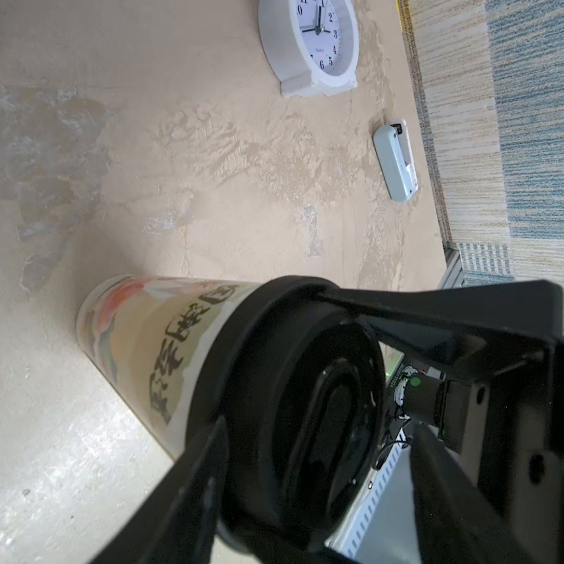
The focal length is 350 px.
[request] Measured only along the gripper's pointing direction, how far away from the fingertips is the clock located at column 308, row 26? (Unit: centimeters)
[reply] 30.1
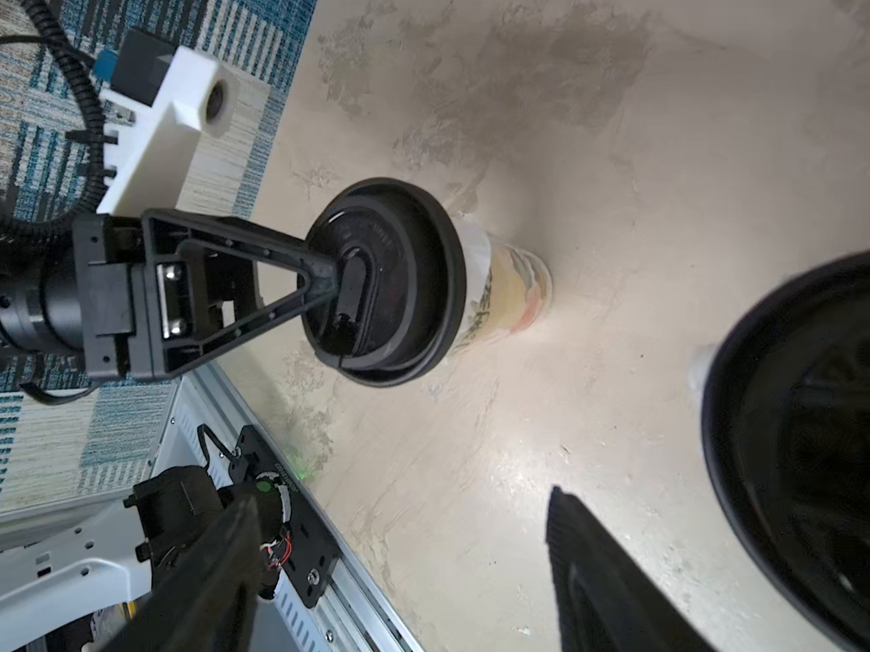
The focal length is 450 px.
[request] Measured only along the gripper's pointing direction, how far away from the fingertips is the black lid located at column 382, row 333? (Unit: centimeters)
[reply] 9.6
